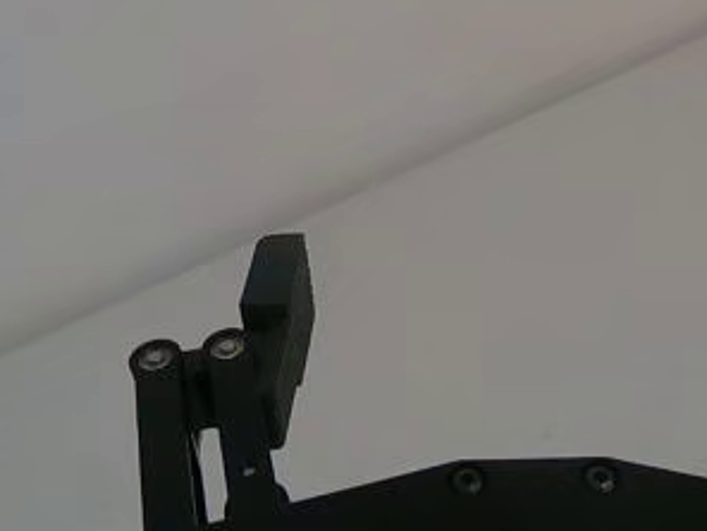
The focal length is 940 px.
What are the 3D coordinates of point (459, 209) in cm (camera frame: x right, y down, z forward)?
(4.3, -2.3, 37.9)

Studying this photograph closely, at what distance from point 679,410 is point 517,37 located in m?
0.215

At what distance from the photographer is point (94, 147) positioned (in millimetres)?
400

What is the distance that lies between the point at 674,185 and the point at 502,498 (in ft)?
0.897

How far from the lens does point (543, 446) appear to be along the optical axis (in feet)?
0.930

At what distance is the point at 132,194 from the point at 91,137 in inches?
1.28

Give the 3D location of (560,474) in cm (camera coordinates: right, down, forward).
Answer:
(2.5, 2.5, 11.4)

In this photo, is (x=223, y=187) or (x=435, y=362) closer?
(x=435, y=362)

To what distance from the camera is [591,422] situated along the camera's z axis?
0.283 meters

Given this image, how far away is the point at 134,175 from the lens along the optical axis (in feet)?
1.355

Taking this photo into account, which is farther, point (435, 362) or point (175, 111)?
point (175, 111)

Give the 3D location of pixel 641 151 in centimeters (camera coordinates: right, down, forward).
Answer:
(12.0, -4.7, 37.9)

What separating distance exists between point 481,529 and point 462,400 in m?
0.195

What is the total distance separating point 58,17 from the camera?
1.195 feet

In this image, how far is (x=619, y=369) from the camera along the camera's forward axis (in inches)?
11.60

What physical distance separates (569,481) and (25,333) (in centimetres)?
36.9

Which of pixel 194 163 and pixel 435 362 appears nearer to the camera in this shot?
pixel 435 362

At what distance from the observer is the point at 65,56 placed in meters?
0.374

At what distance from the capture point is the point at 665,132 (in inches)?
15.17

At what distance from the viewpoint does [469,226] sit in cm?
37.0

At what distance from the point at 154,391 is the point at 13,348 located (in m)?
0.315
